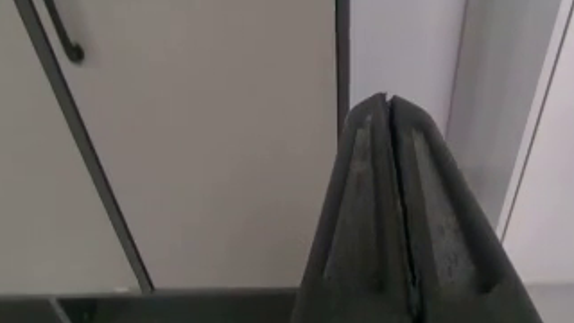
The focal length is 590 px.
As for the surface at 488,146 and the surface at 293,65, the farther away is the surface at 488,146.
As for the surface at 219,99 and the surface at 476,22, the farther away is the surface at 476,22.
The camera depth at the surface at 284,69 is 452 mm.
In this image, the depth of the surface at 309,43 is roughly 435 mm.
The 3D distance between the surface at 284,69 and the surface at 293,65 comes to 8 mm.
